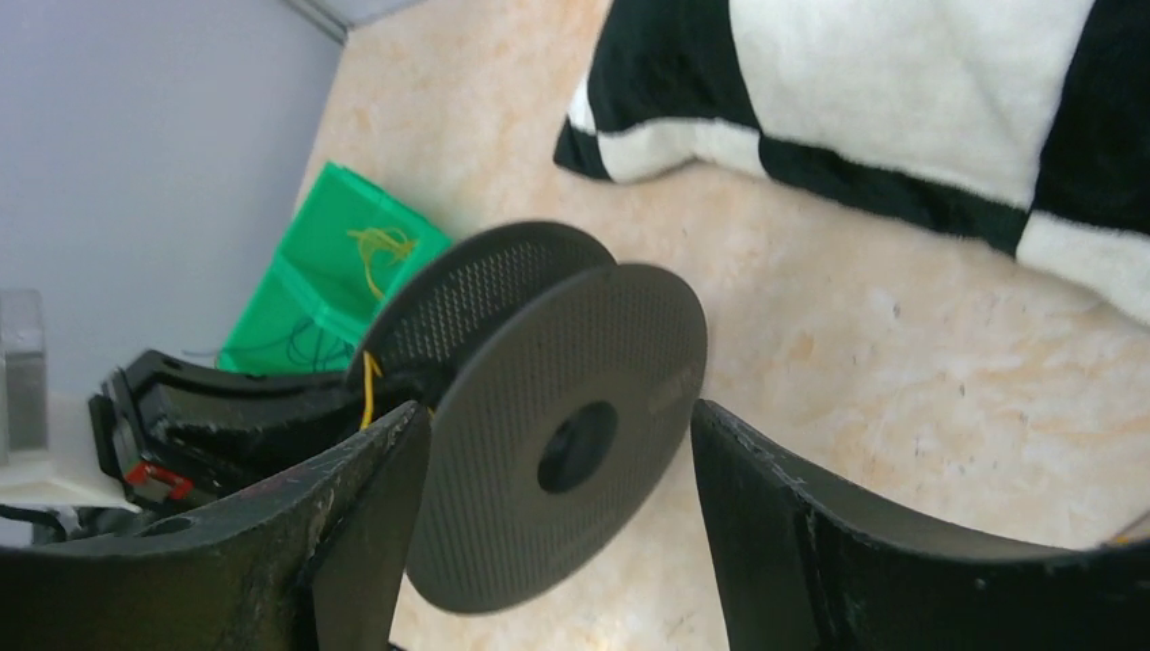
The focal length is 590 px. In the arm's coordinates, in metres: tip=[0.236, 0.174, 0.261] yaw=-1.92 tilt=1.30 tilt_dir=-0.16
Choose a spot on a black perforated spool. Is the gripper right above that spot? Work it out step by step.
Black perforated spool: at (601, 346)
Where the gripper would land: (800, 496)
Offset right in the image ~ -0.042 m
Offset up in the image ~ 0.054 m
Image right, in the arm's axes = (cos(yaw), sin(yaw)) = (cos(-1.92), sin(-1.92)) = (-0.342, -0.940)
Image up, in the arm's axes = (-sin(yaw), cos(yaw)) = (0.940, -0.342)
Move = offset right * image right + offset up * image up = -0.042 * (-0.342, -0.940) + 0.054 * (0.940, -0.342) = (0.065, 0.021) m
New position = tip + move = (0.236, 0.174) + (0.065, 0.021) = (0.301, 0.195) m
Length of the move = sqrt(0.065**2 + 0.021**2) = 0.068 m
Lined up (within 0.02 m)? 0.068 >= 0.02, so no
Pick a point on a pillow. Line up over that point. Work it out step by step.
Pillow: at (948, 111)
Where the gripper would land: (800, 496)
Offset right in the image ~ 0.109 m
Offset up in the image ~ 0.141 m
Image right, in the arm's axes = (cos(yaw), sin(yaw)) = (cos(-1.92), sin(-1.92)) = (-0.342, -0.940)
Image up, in the arm's axes = (-sin(yaw), cos(yaw)) = (0.940, -0.342)
Move = offset right * image right + offset up * image up = 0.109 * (-0.342, -0.940) + 0.141 * (0.940, -0.342) = (0.095, -0.151) m
New position = tip + move = (0.236, 0.174) + (0.095, -0.151) = (0.331, 0.023) m
Length of the move = sqrt(0.095**2 + (-0.151)**2) = 0.178 m
Lined up already (within 0.02 m)? 0.178 >= 0.02, so no
